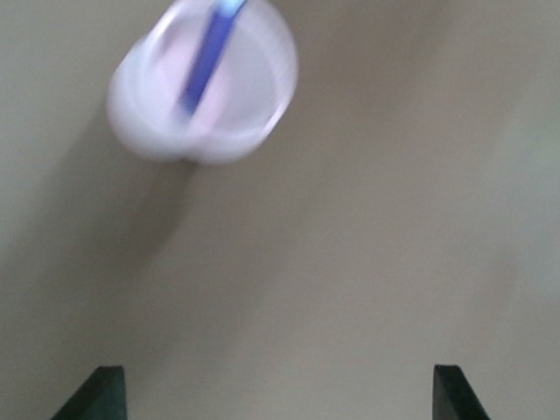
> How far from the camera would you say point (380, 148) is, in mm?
approximately 492mm
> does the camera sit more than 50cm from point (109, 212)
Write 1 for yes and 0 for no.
0
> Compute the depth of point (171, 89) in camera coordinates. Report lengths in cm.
approximately 32.8cm
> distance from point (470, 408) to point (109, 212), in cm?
approximately 30.4cm
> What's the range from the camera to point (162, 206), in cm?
approximately 39.4cm
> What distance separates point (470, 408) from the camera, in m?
approximately 0.123m
